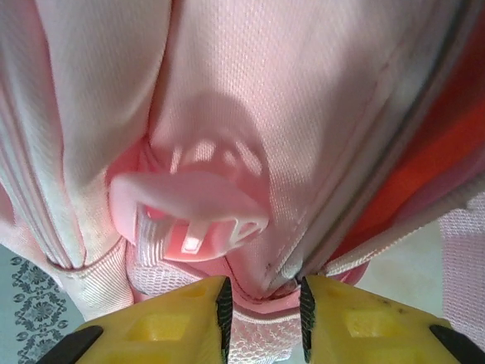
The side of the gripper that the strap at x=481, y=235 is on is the right.
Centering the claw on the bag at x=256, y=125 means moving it 0.3 centimeters to the left and 4.6 centimeters up.
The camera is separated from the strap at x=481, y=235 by 10.6 centimeters.
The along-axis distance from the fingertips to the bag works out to 1.1 centimeters.
